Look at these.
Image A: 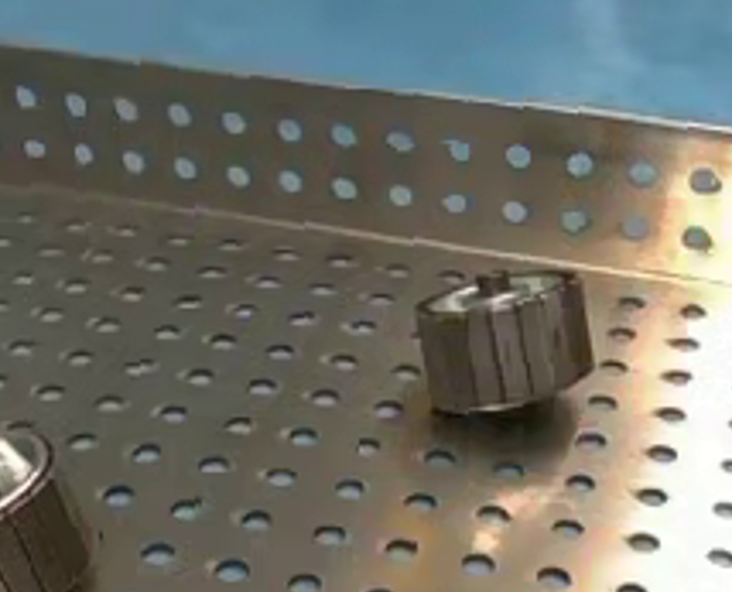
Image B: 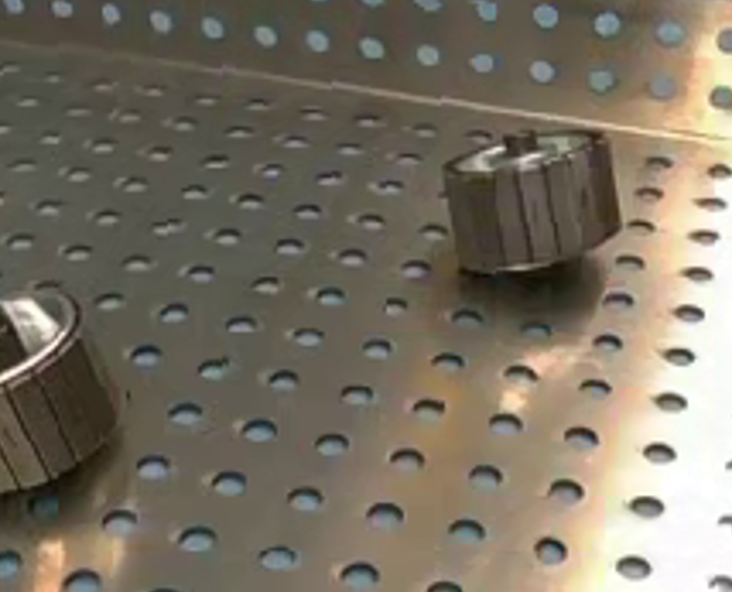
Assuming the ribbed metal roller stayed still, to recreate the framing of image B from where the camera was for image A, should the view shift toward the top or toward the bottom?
toward the bottom
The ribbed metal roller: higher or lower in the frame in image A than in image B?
lower
